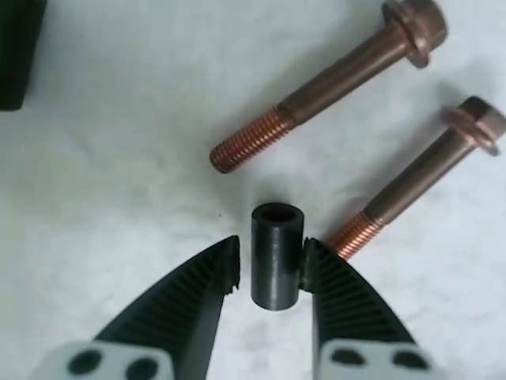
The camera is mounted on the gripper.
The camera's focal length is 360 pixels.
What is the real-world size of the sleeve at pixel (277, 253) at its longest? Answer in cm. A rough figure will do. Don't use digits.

four centimetres

